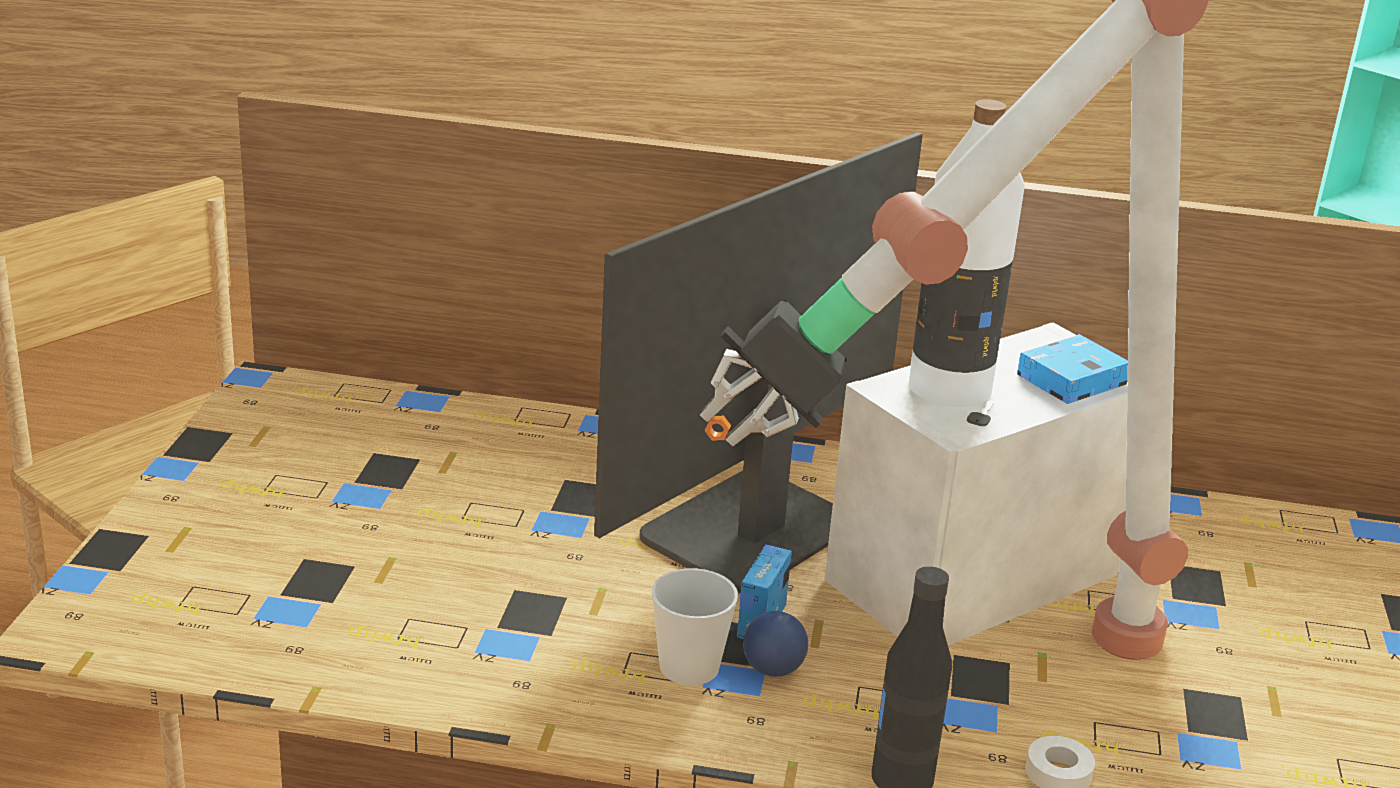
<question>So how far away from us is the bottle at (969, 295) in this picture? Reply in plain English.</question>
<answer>I'd say 179 centimetres.</answer>
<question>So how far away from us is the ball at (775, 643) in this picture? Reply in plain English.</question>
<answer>I'd say 179 centimetres.</answer>
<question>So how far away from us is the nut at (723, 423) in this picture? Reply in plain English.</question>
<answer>I'd say 158 centimetres.</answer>
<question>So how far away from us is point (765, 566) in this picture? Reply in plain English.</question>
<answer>I'd say 188 centimetres.</answer>
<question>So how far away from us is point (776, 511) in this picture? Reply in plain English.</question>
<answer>I'd say 204 centimetres.</answer>
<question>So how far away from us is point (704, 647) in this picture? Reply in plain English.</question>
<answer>I'd say 178 centimetres.</answer>
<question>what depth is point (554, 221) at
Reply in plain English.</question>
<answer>227 centimetres, roughly.</answer>
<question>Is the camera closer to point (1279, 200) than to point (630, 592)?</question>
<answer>nope</answer>
